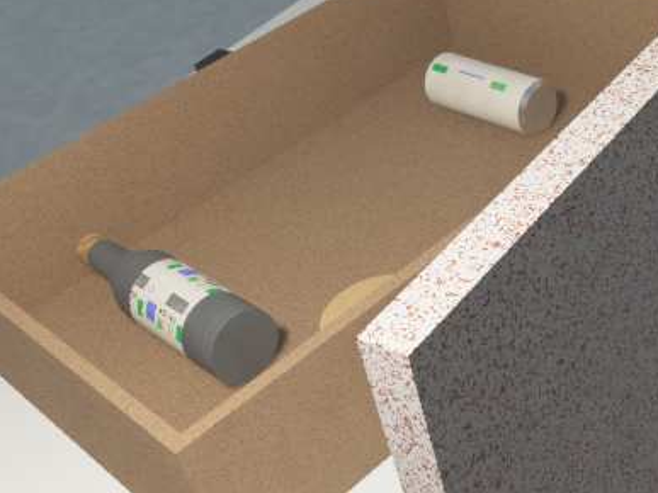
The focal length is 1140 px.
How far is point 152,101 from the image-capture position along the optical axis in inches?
40.67

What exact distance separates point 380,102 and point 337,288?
0.998ft

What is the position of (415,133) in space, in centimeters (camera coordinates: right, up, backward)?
(8.5, 11.1, -111.1)

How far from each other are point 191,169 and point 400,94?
24.3 cm

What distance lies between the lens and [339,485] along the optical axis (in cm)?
75.4

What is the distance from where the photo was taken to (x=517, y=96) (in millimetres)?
1028

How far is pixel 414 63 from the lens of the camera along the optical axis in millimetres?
1216

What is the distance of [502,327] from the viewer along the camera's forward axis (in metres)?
0.37

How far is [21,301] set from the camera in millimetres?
1014

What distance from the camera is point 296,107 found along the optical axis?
1.14 m

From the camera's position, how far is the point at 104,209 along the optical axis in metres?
1.04

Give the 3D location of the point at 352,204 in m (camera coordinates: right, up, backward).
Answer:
(0.022, 0.038, -1.035)
